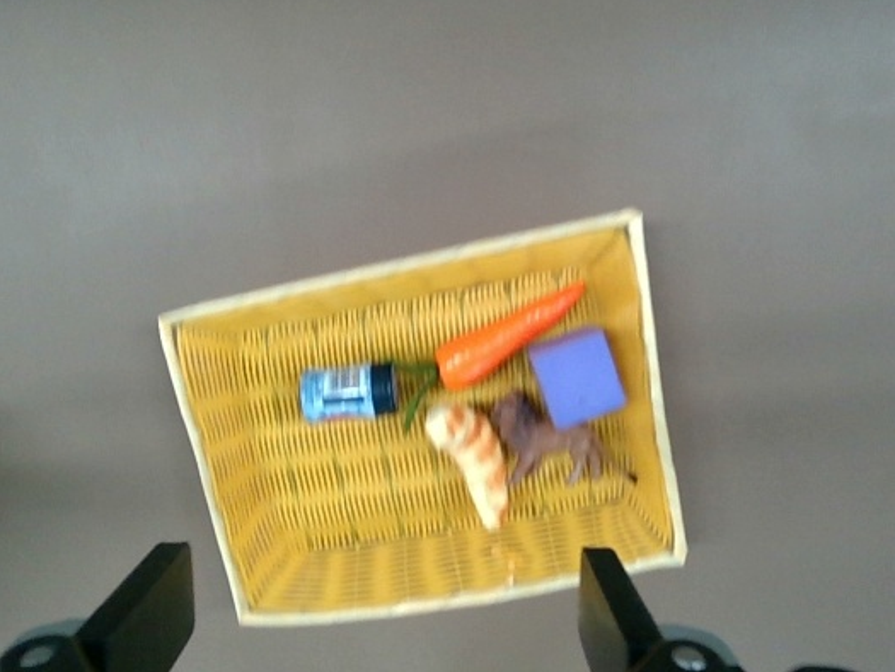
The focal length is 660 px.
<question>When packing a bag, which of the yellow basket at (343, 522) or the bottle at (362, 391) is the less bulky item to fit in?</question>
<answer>the bottle</answer>
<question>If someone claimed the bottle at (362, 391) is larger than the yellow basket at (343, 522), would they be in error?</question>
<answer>yes</answer>
